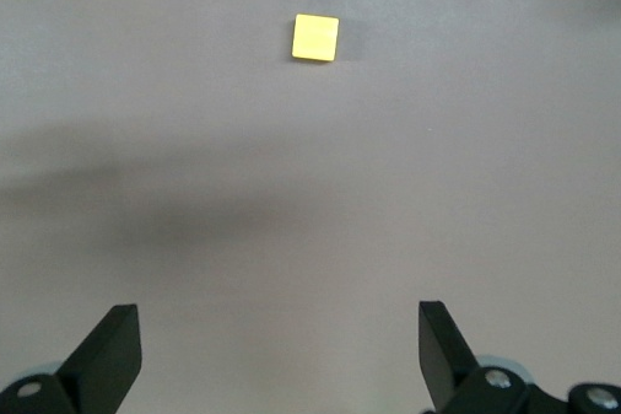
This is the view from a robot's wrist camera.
Please state the horizontal and vertical adjustment that aligns the gripper's axis with the yellow block near x=316, y=37. Answer in cm. Positive means right and down.
[2.1, -13.2]

tcp to the yellow block near x=316, y=37 along the approach axis, how far
Answer in cm.
41.6

